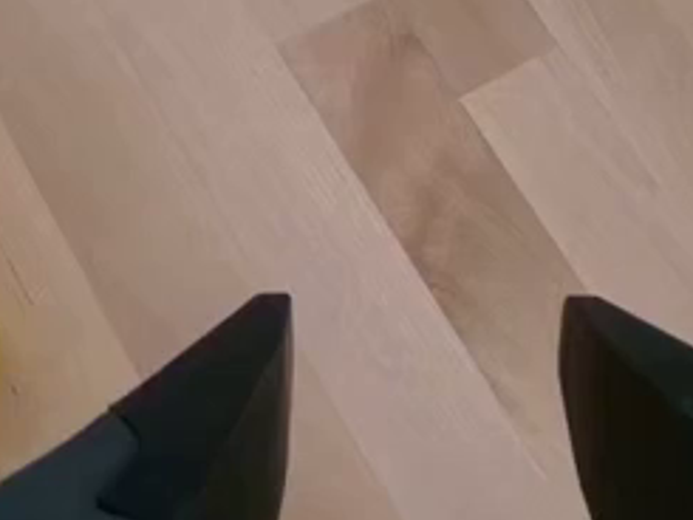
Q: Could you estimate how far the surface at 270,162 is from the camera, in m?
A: That's 0.31 m.
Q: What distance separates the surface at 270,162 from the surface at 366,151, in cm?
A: Around 3 cm.
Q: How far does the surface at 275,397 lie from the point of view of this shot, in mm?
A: I'd estimate 95 mm.
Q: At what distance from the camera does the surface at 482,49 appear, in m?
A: About 0.33 m.
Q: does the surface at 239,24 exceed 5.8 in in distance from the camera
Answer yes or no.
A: Yes.
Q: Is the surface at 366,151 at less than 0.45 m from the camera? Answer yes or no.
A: Yes.
